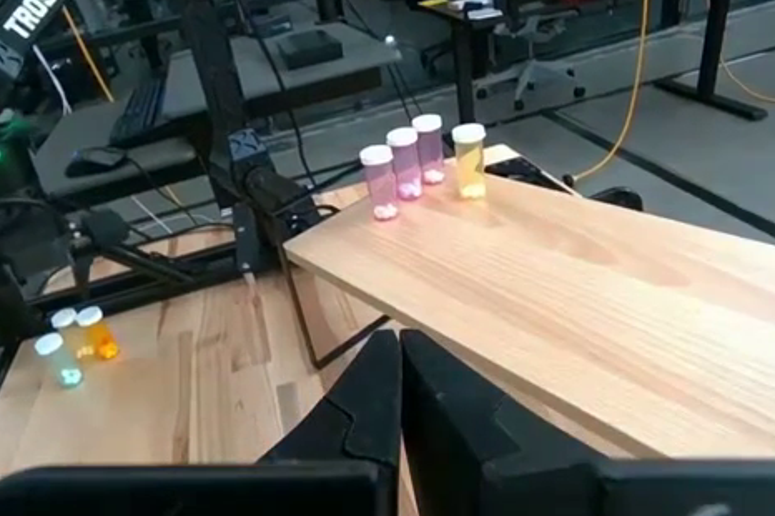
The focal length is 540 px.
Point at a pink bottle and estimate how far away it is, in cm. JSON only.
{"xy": [378, 157], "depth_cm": 44.8}
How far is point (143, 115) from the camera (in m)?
1.136
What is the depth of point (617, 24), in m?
3.643
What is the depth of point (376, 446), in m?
0.061
